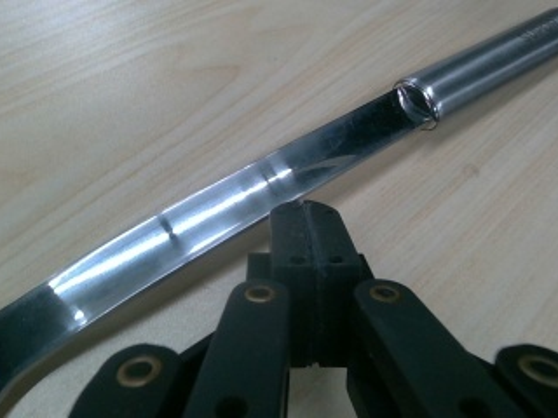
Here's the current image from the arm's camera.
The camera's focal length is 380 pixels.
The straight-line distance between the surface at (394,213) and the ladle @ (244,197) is 55 mm.
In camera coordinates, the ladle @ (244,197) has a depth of 98 mm.
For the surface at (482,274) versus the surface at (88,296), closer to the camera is the surface at (88,296).
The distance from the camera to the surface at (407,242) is 122 mm.
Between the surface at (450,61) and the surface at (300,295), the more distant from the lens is the surface at (450,61).
